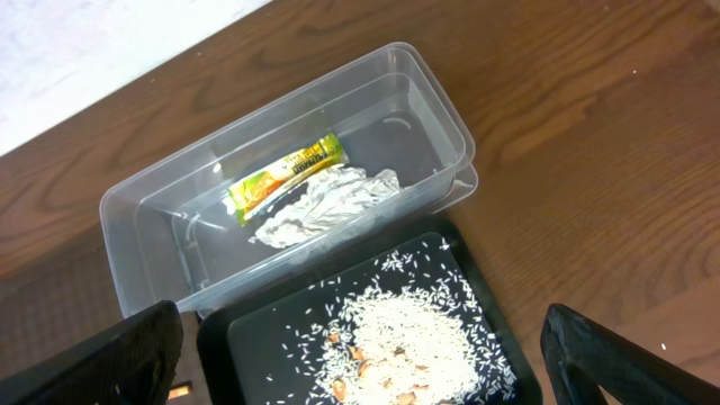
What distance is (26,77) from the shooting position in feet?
1.403

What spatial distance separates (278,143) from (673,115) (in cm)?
39.8

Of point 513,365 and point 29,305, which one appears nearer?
point 513,365

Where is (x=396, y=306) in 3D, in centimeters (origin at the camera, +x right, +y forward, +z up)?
(3.9, 35.7, -10.3)

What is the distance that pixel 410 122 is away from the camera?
399 millimetres

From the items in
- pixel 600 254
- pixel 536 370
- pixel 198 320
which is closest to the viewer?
pixel 536 370

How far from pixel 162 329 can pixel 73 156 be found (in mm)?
521

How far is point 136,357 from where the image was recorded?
7.7 centimetres

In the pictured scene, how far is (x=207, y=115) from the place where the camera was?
459mm

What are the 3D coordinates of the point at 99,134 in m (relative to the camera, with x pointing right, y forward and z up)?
(-0.343, 0.482, 0.089)

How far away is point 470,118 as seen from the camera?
0.397 metres

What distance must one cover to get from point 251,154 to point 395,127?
6.15 inches

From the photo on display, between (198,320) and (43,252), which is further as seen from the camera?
(43,252)

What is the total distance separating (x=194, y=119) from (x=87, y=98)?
164 mm

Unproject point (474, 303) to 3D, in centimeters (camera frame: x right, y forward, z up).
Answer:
(11.1, 34.5, -9.7)

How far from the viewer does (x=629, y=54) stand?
385 mm

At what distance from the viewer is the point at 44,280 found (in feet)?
1.436

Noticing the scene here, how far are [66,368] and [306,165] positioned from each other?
0.331m

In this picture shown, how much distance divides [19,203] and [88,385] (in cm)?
57.3

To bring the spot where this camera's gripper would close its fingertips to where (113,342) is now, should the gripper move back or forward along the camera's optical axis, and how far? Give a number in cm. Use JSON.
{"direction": "back", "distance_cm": 2.2}

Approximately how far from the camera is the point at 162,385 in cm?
8.7

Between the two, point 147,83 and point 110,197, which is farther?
point 147,83

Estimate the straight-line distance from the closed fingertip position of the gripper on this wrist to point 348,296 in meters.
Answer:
0.280

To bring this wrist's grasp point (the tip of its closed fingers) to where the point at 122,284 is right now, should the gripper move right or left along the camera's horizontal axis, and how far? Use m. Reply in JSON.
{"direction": "left", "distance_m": 0.197}

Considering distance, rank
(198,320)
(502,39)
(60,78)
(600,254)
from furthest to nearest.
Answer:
(60,78)
(502,39)
(198,320)
(600,254)

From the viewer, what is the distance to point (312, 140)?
1.290 feet

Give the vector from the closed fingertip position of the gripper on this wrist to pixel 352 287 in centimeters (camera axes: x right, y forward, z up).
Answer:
(-0.4, 27.4, -5.3)
